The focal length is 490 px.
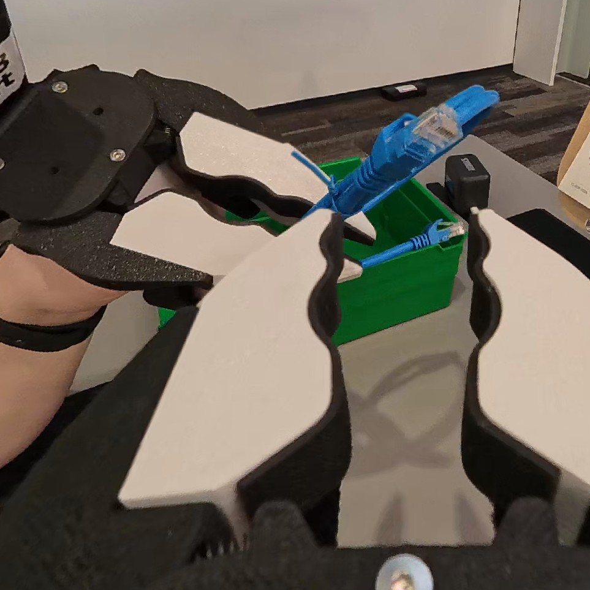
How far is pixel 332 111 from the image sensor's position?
9.544ft

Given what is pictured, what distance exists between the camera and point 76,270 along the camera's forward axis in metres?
0.201

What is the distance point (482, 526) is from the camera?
0.359 metres

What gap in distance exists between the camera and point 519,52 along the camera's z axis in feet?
10.240

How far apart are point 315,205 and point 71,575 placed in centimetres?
14.2

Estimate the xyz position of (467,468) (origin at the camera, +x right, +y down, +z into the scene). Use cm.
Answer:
(2.8, 2.7, 7.6)

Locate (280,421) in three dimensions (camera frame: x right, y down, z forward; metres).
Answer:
(-0.001, 0.018, 0.076)

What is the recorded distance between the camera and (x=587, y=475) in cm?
6.0

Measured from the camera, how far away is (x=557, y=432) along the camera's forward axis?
6.5 cm

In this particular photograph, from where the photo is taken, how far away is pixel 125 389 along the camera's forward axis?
88 mm

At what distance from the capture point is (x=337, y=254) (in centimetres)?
12.4

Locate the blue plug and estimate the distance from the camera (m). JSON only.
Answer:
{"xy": [434, 129], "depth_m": 0.133}
